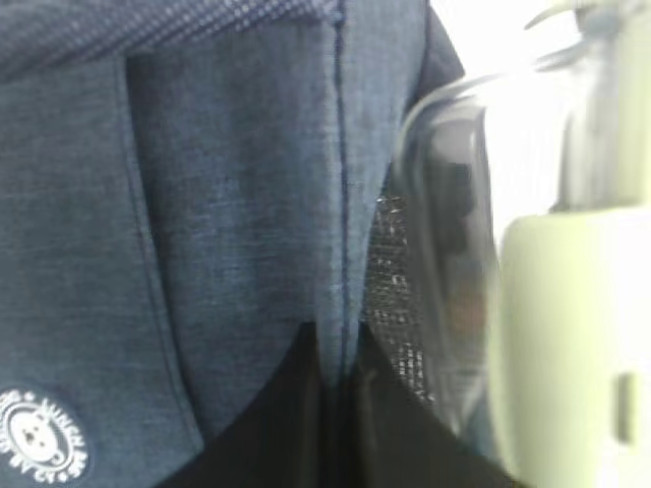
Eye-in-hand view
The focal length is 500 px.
From the viewpoint of this photo, point (451, 447) is 7.0 centimeters away.
The depth of point (340, 348) is 10.1 centimeters.
The vector from point (304, 356) to point (385, 384) has a length of 1.8 centimeters.
Out of point (358, 438) and point (304, 356), closest to the camera is point (358, 438).
The vector from point (358, 438) to point (382, 372) has a length of 1.9 centimeters.
